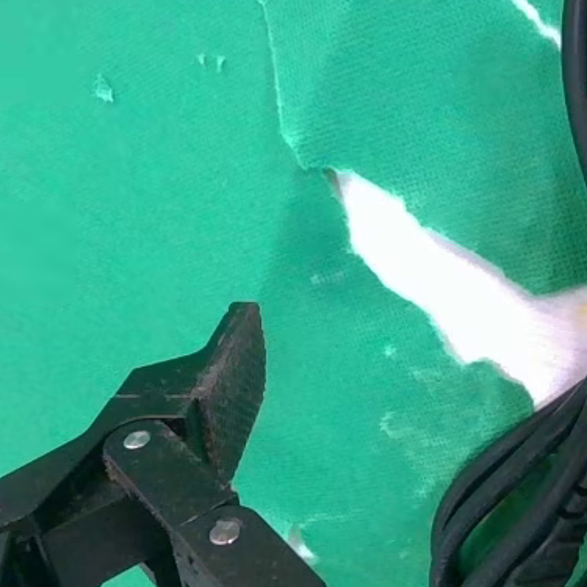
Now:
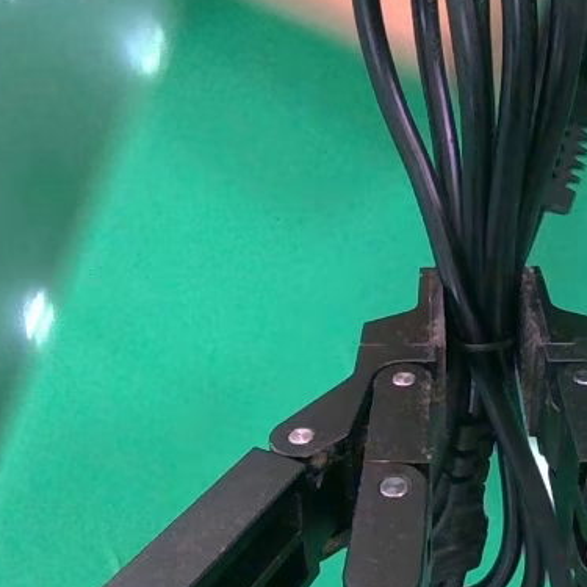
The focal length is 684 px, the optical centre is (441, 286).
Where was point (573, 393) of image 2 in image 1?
on the gripper
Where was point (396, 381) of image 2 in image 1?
on the gripper
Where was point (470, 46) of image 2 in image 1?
moved
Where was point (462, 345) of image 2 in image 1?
moved
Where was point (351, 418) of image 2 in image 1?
on the gripper
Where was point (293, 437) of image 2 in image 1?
on the gripper
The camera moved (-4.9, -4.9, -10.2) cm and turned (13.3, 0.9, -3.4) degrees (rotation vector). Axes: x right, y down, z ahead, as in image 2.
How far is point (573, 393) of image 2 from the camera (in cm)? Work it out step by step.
Same point in image 1: it moves with the camera, so can't triangulate
Depth by eye ≈ 11.7 cm
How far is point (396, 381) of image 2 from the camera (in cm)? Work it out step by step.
Same point in image 1: it moves with the camera, so can't triangulate
Depth by eye ≈ 12.2 cm
